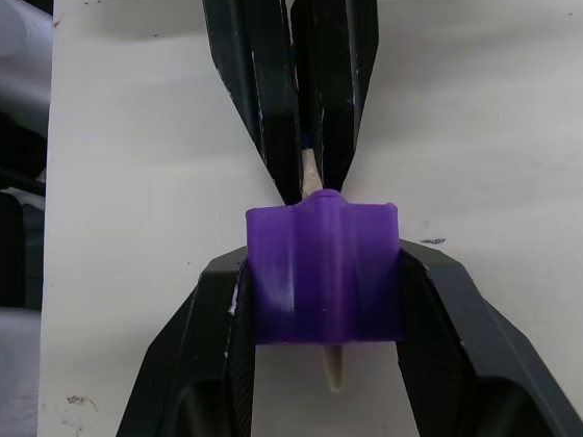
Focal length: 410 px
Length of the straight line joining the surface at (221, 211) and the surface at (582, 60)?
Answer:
That's roughly 11.3 centimetres.
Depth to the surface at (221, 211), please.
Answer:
The camera is 10.5 centimetres from the surface at (221, 211).
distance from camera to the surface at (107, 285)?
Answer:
10.0 centimetres, roughly.
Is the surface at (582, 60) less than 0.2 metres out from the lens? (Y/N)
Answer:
Y
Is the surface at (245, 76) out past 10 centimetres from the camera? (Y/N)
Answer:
N
